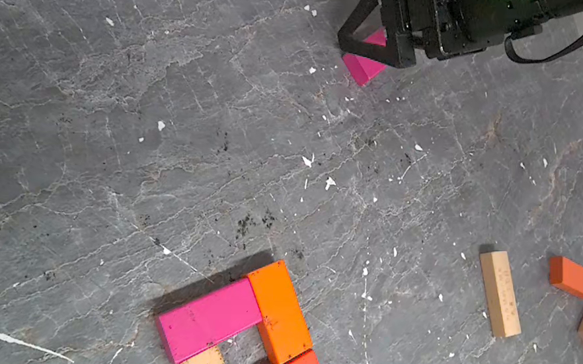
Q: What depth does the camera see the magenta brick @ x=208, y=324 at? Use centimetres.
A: 26.5 cm
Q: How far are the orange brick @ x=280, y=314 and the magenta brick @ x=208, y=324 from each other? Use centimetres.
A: 4.9 cm
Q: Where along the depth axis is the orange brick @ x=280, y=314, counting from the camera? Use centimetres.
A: 28.9 cm
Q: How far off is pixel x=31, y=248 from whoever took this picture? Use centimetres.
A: 24.6 cm
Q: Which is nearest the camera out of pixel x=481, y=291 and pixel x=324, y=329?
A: Pixel x=324, y=329
